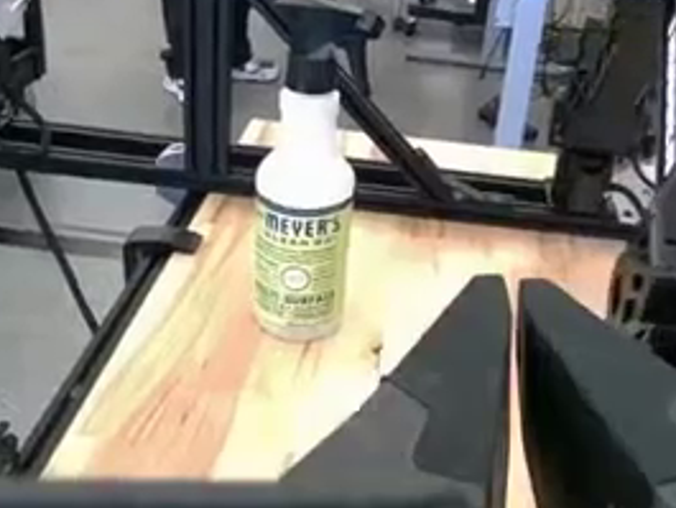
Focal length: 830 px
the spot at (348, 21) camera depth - 516 mm
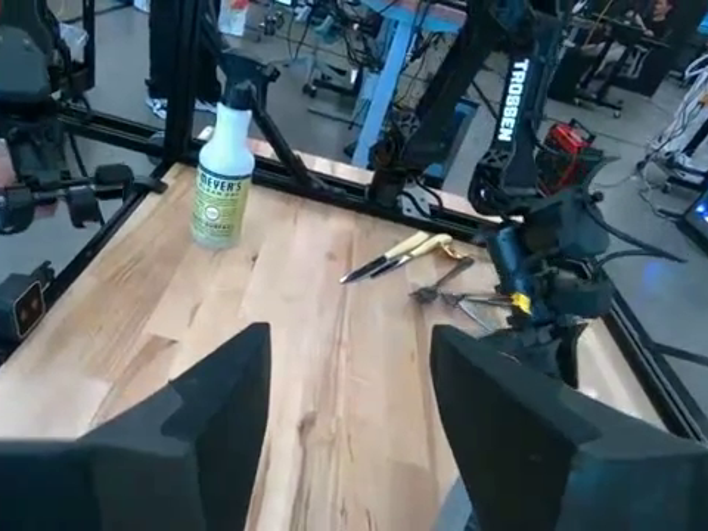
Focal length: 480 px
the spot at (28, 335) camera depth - 428 mm
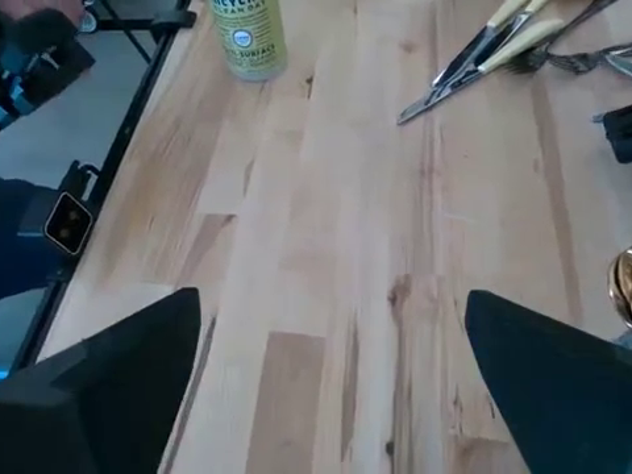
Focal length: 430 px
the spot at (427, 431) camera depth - 286 mm
